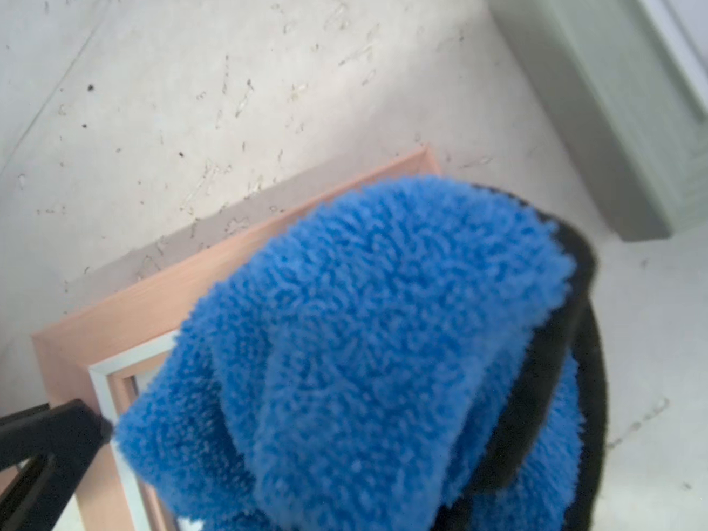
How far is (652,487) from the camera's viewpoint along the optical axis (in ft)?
0.315

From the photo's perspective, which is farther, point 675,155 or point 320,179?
point 320,179

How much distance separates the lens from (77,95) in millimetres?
140

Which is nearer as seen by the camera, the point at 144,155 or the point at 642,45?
the point at 642,45

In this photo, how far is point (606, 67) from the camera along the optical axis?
0.269 feet

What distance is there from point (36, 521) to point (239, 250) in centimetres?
8.9

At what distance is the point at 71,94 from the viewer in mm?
140

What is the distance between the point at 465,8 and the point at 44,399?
205 millimetres

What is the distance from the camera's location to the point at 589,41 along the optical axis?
0.083m

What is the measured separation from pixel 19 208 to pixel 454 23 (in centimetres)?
17.8

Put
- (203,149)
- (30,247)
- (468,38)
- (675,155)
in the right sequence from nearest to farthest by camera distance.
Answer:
(675,155), (468,38), (203,149), (30,247)

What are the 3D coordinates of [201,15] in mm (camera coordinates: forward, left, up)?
(126, 53, 80)

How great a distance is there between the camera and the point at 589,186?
0.098 meters

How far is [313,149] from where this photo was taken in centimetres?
11.7

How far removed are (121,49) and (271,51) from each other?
0.062 m

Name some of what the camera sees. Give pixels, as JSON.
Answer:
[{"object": "bunched blue cloth", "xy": [366, 322]}]

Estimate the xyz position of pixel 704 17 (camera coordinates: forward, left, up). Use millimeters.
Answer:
(86, -80, 53)

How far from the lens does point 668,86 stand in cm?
7.9
